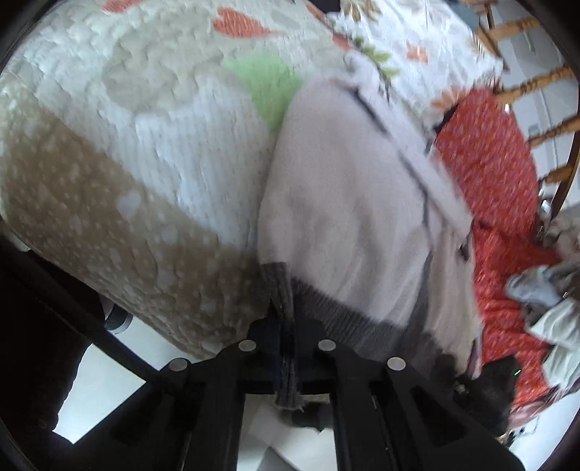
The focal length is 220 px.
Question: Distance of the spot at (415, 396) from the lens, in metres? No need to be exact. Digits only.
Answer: 0.05

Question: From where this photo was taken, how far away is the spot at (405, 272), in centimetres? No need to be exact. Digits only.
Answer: 19

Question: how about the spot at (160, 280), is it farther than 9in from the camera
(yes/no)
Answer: no

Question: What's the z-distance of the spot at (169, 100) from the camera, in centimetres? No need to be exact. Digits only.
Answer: 9

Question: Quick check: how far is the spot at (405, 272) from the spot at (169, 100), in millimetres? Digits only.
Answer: 227

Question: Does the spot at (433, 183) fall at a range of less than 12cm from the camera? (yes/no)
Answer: no

